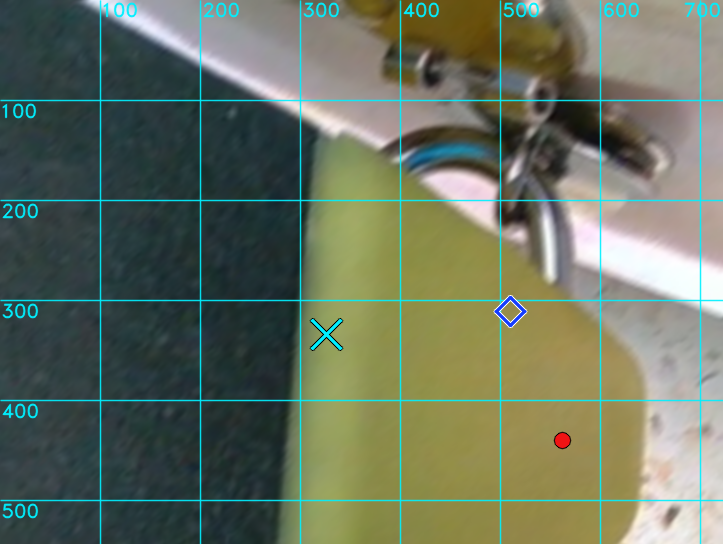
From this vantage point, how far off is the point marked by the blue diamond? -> about 2.5 inches
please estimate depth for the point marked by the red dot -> about 2.7 inches
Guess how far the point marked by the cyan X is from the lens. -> about 2.3 inches
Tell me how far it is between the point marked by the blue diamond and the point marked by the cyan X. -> about 0.5 inches
